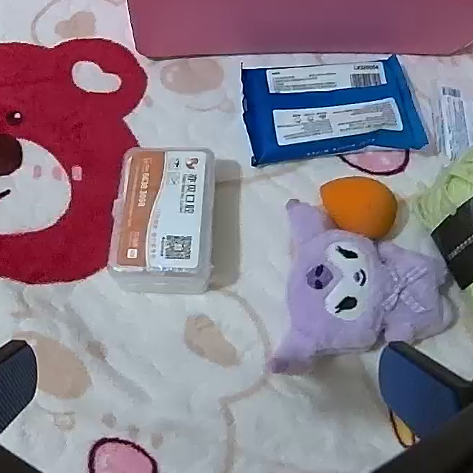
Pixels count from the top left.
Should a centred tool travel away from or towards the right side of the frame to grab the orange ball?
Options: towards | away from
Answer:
towards
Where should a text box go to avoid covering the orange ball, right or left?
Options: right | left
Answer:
left
